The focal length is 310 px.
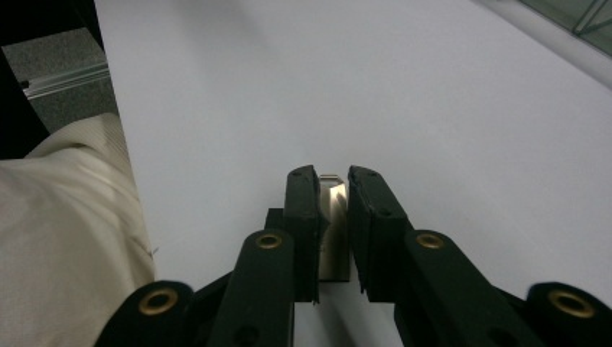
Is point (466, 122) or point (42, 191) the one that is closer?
point (466, 122)

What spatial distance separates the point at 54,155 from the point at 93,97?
102.0cm

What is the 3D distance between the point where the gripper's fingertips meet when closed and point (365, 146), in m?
0.03

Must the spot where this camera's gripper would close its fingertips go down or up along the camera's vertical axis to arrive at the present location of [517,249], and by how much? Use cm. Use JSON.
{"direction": "down", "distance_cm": 2.0}

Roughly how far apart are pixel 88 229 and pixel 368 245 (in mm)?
173

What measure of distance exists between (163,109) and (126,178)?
10.0cm

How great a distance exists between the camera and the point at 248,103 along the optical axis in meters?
0.15

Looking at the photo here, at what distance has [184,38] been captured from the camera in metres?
0.18

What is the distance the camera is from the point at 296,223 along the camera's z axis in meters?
0.07

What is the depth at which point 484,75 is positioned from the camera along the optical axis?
0.15 meters

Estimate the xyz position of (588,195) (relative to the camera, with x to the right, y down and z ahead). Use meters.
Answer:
(0.107, 0.009, 0.118)

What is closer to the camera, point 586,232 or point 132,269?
point 586,232

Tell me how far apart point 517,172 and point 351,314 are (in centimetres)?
8.7

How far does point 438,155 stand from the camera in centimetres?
12.9

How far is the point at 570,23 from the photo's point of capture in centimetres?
16.8

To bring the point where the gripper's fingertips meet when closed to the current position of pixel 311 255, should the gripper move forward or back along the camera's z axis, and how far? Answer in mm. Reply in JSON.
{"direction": "back", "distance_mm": 40}

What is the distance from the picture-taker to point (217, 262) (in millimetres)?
107

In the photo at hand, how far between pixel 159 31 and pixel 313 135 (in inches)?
4.65

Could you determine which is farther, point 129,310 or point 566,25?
point 566,25

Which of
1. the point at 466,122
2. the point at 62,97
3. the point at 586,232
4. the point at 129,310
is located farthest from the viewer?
the point at 62,97

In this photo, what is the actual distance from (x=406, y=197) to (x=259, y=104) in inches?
3.06

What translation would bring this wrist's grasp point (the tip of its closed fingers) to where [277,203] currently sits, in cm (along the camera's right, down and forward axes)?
(-1.9, 0.5, 0.6)

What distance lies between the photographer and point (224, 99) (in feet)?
0.49

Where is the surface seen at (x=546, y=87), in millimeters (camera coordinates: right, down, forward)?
(116, -41, 150)

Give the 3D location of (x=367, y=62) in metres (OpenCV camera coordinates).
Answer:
(0.032, -0.057, 0.162)

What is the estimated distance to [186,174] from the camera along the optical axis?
0.13 meters

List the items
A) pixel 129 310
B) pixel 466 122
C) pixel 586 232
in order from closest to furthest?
pixel 129 310, pixel 586 232, pixel 466 122
